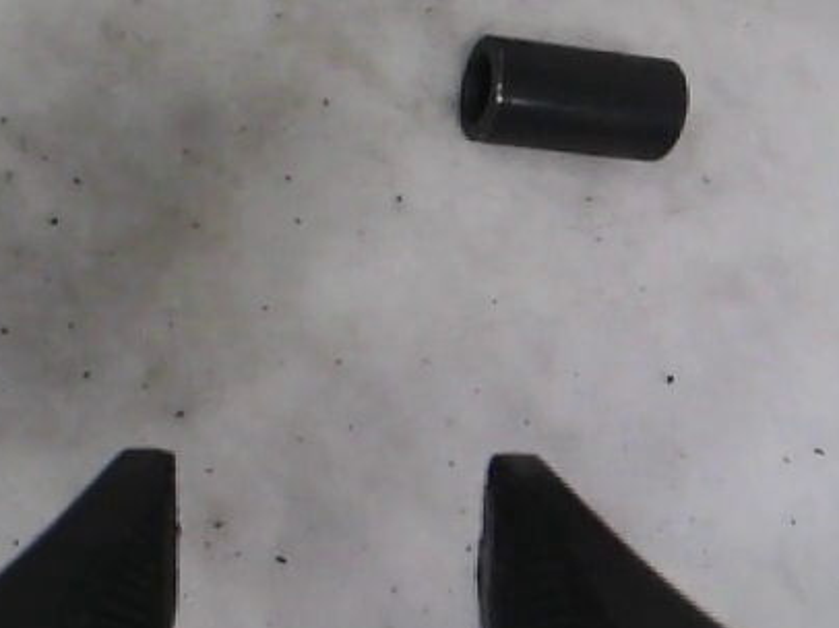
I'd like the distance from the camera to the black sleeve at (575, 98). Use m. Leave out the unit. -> 0.164
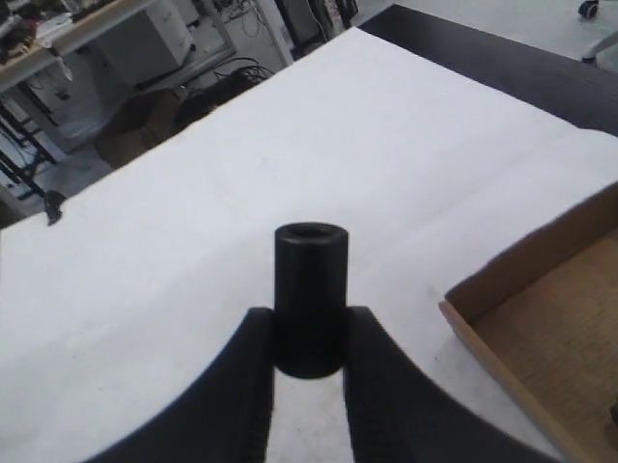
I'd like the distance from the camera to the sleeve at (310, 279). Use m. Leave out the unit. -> 0.104
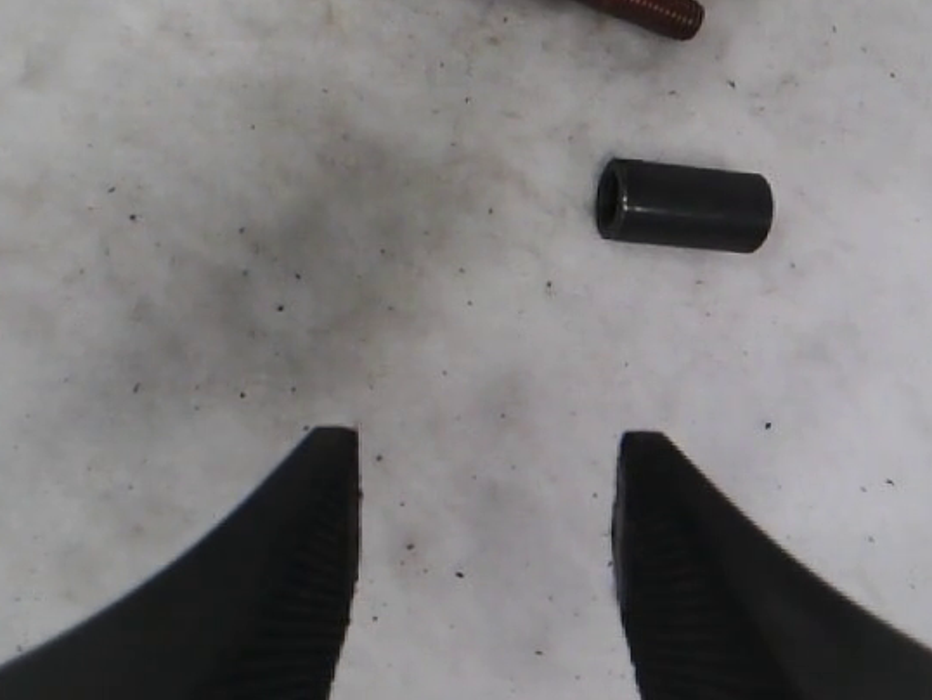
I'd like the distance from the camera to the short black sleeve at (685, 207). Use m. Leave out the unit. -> 0.177
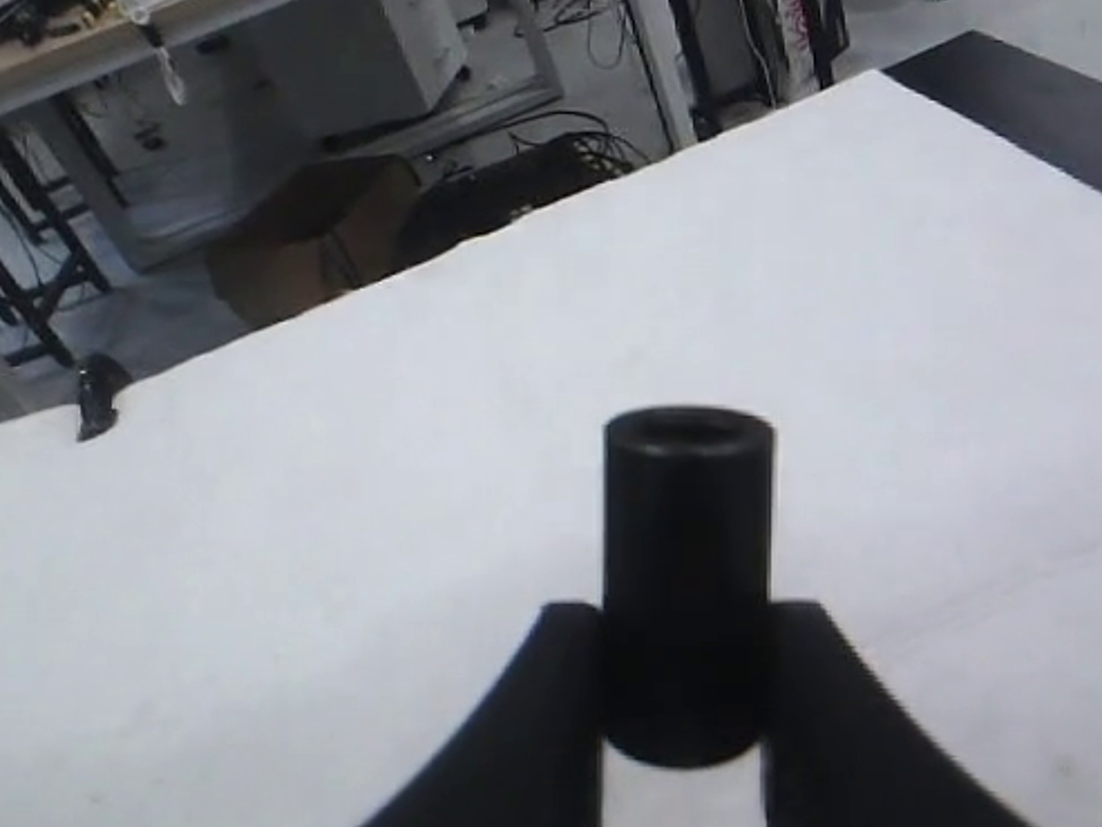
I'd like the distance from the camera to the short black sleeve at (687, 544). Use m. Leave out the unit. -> 0.104
